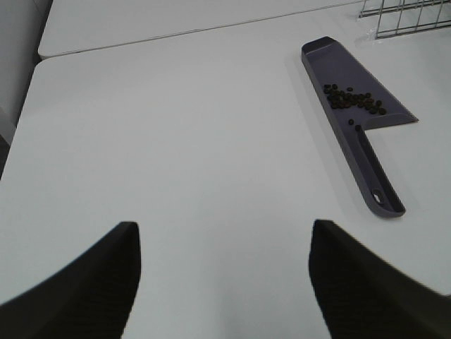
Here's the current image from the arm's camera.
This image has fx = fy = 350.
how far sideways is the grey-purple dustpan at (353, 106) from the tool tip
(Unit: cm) 19 centimetres to the right.
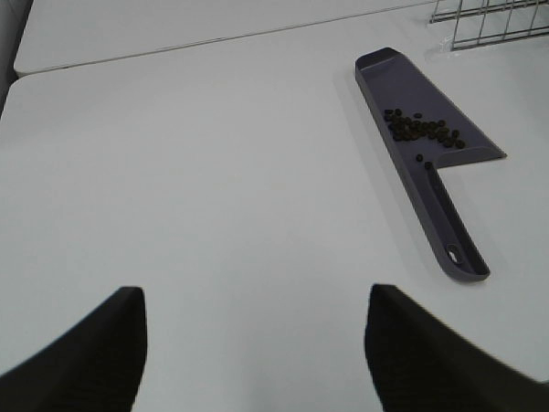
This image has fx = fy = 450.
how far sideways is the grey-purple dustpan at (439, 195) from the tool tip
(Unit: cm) 19 centimetres to the right.
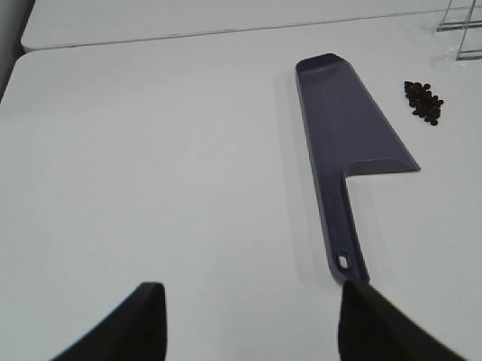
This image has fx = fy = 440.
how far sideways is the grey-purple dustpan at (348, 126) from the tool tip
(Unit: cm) 12 centimetres to the right.
